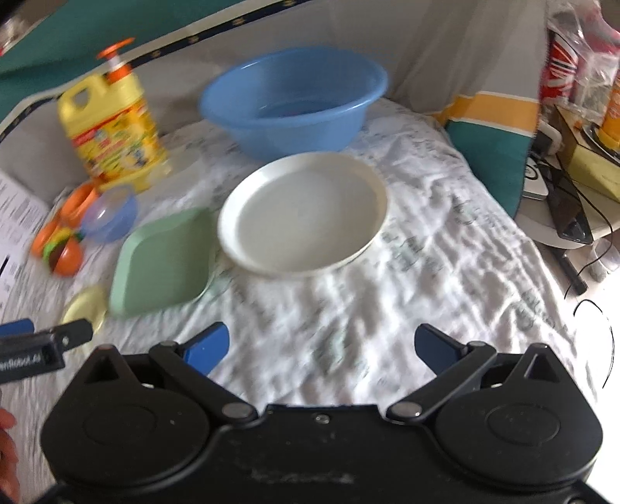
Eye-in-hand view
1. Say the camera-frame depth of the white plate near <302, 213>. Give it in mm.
322
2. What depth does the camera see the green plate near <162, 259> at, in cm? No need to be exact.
31
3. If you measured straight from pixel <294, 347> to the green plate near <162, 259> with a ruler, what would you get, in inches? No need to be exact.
8
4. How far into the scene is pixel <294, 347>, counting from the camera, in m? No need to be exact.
0.23
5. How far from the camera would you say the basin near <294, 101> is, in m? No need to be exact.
0.48
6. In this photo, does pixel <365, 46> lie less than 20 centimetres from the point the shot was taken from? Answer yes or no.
no
